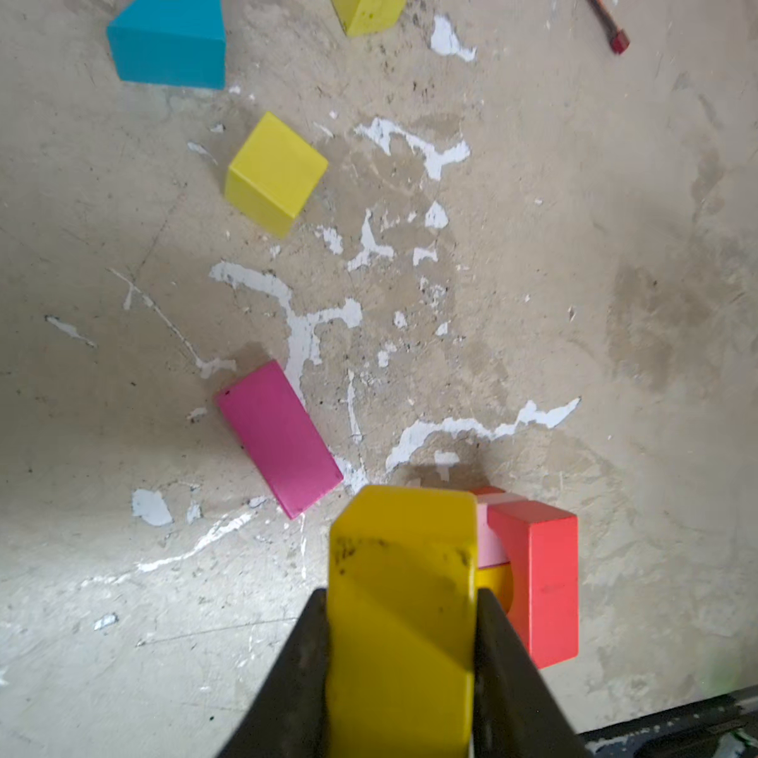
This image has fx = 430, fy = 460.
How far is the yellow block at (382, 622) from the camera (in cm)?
7.7
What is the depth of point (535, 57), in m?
0.274
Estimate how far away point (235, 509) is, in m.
0.189
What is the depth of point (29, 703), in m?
0.156
